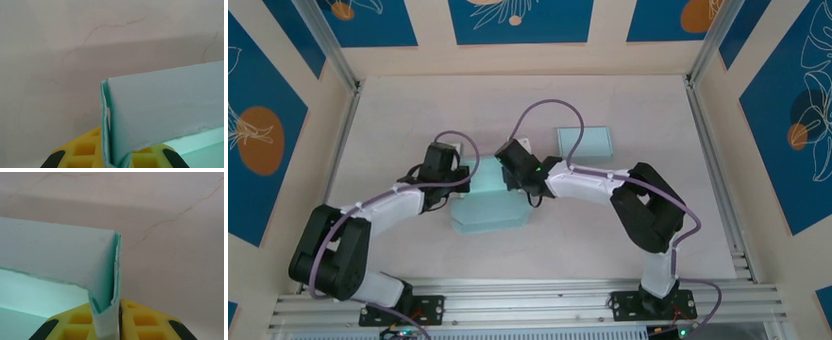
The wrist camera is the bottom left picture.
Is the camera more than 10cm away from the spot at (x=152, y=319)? no
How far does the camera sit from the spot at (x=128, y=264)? That's 15.5cm.
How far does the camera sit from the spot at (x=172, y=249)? About 15.3cm.
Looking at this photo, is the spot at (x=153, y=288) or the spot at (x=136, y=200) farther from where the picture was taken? The spot at (x=136, y=200), by depth.
